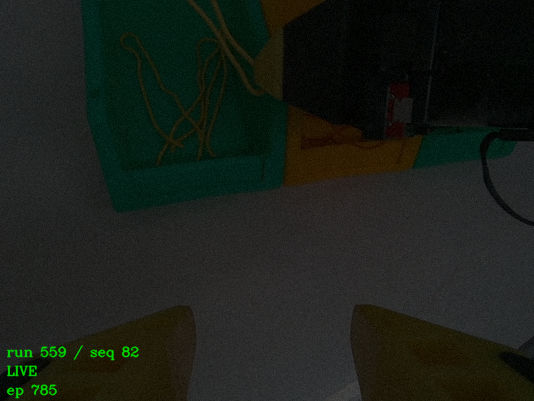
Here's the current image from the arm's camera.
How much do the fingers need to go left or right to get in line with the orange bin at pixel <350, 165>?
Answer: Right by 64 millimetres.
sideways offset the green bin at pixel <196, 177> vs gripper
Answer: Left by 51 millimetres.
